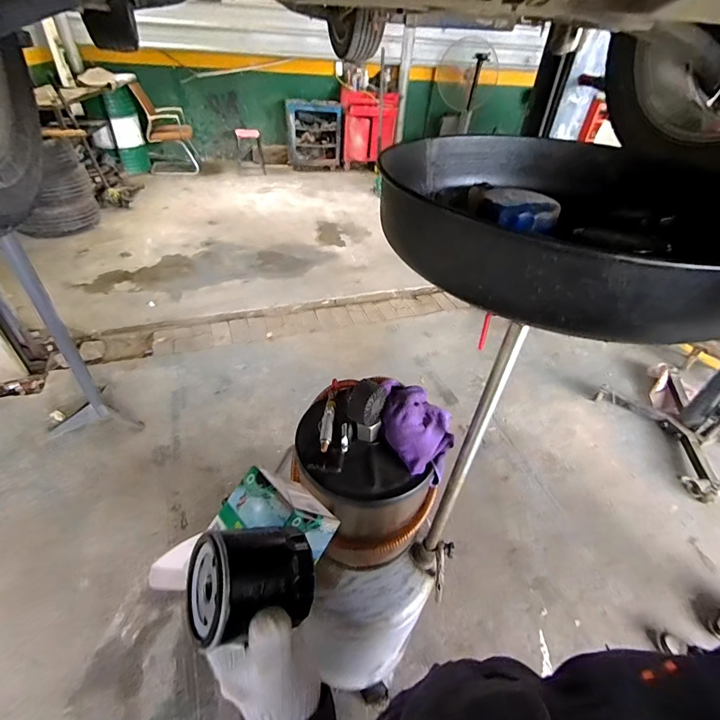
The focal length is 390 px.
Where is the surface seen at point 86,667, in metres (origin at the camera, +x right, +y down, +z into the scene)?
(-0.917, 1.032, 1.314)

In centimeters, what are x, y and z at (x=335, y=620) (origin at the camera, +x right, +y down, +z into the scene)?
(-5.2, 55.7, 83.7)

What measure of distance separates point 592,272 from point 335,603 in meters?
0.866

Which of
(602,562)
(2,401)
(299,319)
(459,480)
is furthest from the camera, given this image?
(299,319)

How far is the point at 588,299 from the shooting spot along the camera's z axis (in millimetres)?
261

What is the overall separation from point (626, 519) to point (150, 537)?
2150mm

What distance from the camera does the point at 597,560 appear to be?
1681 millimetres

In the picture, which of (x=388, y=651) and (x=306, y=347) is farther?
(x=306, y=347)

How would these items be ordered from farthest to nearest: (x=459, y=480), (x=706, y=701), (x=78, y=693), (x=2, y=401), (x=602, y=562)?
(x=2, y=401) > (x=602, y=562) > (x=78, y=693) > (x=459, y=480) > (x=706, y=701)

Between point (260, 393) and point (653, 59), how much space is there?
203.3cm

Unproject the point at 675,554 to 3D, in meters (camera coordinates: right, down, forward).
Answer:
(1.382, 0.851, 1.716)

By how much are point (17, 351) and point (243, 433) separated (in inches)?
54.54

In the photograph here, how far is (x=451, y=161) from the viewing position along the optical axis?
1.760 feet

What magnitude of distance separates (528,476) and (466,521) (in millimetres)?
494

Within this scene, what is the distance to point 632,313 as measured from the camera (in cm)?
26.0

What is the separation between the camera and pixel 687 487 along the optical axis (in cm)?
198.7

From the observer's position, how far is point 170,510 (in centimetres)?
176.4

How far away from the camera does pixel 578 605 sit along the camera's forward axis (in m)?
1.526

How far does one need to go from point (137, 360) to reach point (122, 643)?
1534mm

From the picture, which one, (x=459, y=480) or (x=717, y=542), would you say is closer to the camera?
(x=459, y=480)

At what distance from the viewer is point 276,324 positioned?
2.819m

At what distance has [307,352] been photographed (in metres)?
2.557

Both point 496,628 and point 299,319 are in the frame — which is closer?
point 496,628
